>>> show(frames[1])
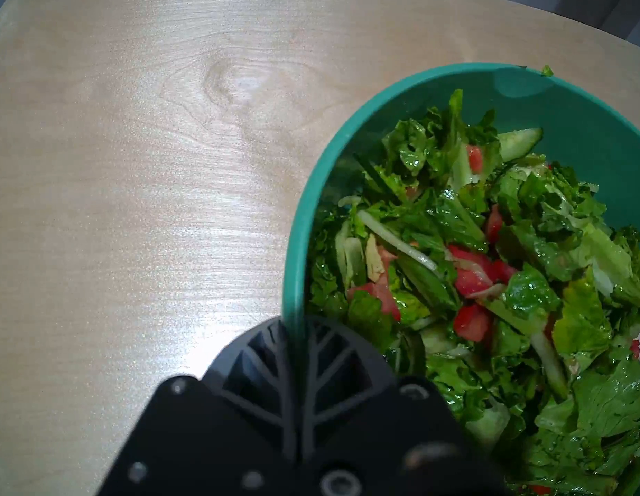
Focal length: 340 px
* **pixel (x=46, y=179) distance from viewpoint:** 0.186 m.
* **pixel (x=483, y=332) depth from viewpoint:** 0.138 m.
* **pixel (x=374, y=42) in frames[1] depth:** 0.270 m.
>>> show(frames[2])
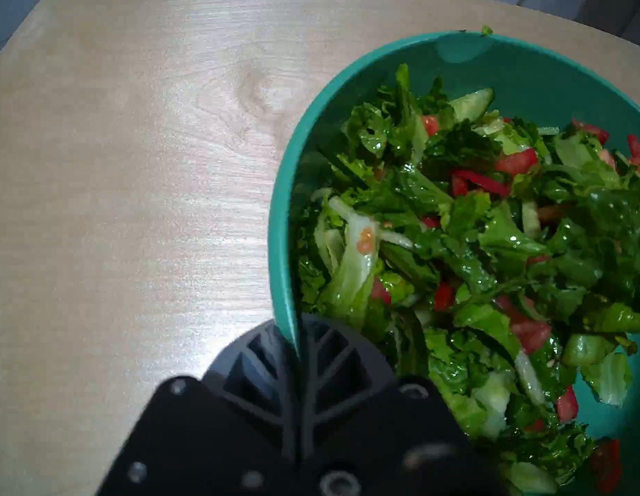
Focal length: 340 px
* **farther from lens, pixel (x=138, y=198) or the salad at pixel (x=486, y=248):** Pixel (x=138, y=198).
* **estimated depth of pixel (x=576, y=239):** 0.124 m.
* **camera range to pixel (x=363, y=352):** 0.087 m.
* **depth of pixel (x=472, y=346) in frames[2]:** 0.127 m.
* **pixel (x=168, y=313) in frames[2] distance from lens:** 0.172 m.
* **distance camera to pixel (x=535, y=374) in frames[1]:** 0.134 m.
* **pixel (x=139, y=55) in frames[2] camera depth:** 0.244 m.
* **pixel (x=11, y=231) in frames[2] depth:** 0.179 m.
